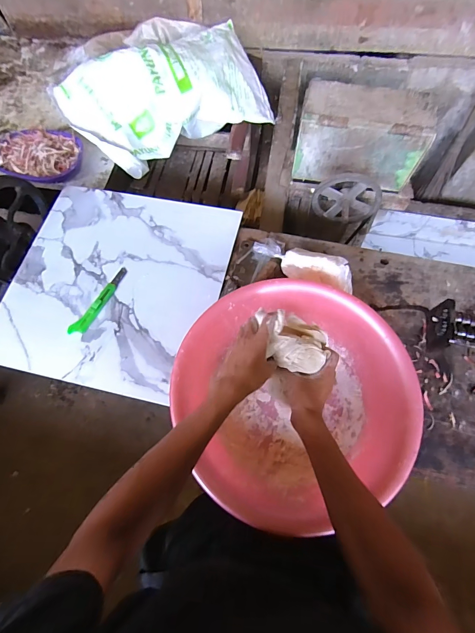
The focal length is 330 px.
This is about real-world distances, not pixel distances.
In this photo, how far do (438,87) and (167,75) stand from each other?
4.036ft

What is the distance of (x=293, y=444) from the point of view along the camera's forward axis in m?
0.64

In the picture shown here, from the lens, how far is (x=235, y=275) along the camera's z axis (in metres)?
0.77

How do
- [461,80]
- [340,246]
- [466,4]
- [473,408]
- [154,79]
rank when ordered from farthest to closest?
1. [461,80]
2. [466,4]
3. [154,79]
4. [340,246]
5. [473,408]

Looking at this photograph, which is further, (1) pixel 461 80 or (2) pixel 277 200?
(1) pixel 461 80

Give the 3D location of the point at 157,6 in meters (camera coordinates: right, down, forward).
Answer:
(-0.335, -1.292, 1.390)

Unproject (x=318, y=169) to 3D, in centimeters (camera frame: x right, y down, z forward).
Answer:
(25.5, -46.5, 105.0)

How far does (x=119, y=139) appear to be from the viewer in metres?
1.18

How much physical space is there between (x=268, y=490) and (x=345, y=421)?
0.674 feet

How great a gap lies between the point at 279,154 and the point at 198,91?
33.9 cm

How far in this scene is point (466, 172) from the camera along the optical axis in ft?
5.64

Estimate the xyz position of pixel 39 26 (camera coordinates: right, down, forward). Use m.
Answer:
(-0.885, -1.299, 1.490)

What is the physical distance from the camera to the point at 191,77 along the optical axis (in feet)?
3.58

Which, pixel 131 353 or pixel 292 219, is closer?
pixel 131 353

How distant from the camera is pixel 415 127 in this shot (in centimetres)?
87.4

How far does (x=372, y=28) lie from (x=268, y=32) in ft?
1.43

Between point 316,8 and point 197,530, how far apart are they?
5.964 ft

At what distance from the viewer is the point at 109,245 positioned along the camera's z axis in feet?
2.69

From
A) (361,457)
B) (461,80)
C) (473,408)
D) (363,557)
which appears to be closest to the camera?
(363,557)

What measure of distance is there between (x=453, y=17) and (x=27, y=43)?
1.82m

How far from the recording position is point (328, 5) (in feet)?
4.37

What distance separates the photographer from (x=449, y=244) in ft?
5.85

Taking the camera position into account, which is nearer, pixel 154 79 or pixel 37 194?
pixel 37 194
